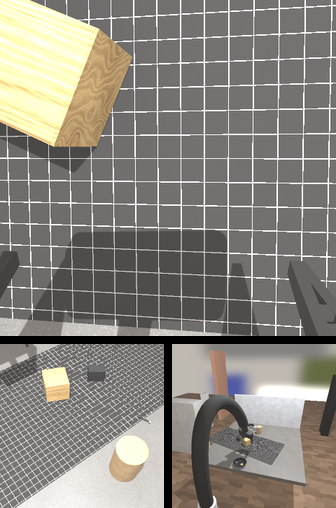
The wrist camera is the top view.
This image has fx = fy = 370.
how far the block at (41, 73) from gripper fingers
(Unit: cm)
=> About 8.8 cm.
